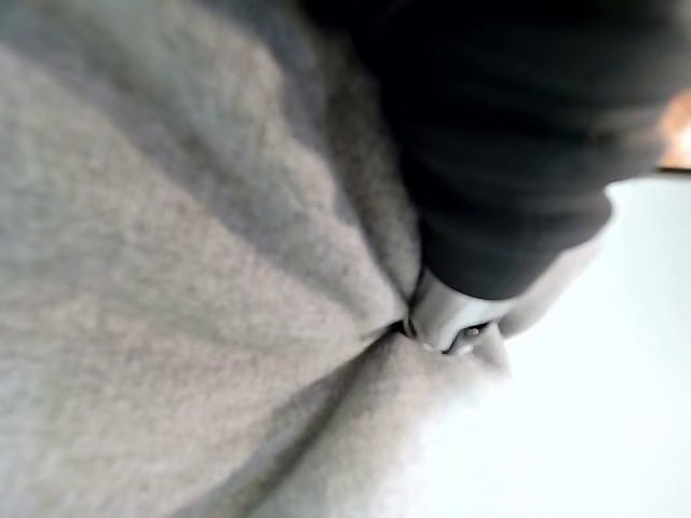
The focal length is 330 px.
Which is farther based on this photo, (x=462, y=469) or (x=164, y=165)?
(x=462, y=469)

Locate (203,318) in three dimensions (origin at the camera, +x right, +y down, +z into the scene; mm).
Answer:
(-32, 11, 68)

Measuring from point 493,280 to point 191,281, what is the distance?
0.07 m

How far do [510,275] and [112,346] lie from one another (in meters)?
0.09

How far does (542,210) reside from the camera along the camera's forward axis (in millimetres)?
68

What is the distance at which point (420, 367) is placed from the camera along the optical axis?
0.10m

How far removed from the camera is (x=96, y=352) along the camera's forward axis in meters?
0.07

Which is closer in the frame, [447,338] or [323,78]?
[323,78]

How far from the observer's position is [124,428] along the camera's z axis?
69 mm

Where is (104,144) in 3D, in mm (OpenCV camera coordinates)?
(-42, -21, 55)

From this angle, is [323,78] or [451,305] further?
[451,305]

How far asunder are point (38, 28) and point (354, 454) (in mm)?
97

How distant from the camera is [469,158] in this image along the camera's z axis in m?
0.06

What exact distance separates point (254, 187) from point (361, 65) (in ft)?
0.10

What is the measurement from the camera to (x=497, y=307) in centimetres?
8.5

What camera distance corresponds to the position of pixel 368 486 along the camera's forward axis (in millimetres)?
83

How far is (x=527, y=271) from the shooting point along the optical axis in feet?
0.26

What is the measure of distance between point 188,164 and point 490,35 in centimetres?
5.5

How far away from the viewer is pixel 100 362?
0.219 ft

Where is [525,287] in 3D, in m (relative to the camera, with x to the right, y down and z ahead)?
(0.043, 0.005, 0.082)

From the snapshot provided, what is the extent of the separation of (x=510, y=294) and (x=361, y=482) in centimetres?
6.1
